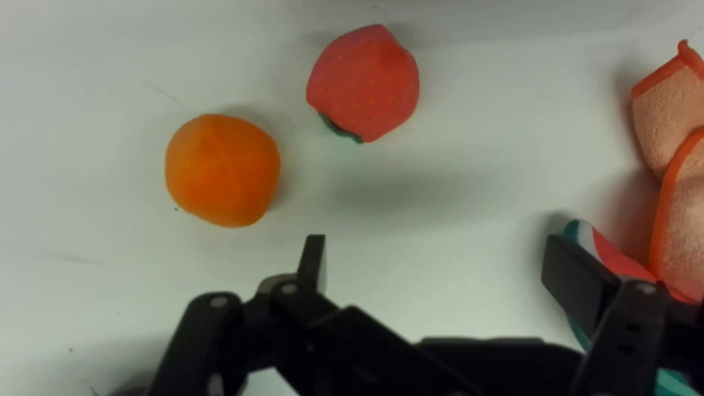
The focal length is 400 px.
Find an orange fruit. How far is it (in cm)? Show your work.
Location: (223, 170)
Edges: (166, 151), (277, 188)
Span in pixels = sqrt((277 - 166)^2 + (188 - 151)^2) = 117 px
Real span ≈ 5.6 cm
Distance = focal length * real span / span in pixels = 400 * 5.6 / 117 = 19.1 cm
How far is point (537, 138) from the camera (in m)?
0.231
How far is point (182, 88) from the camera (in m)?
0.227
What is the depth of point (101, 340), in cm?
23.5
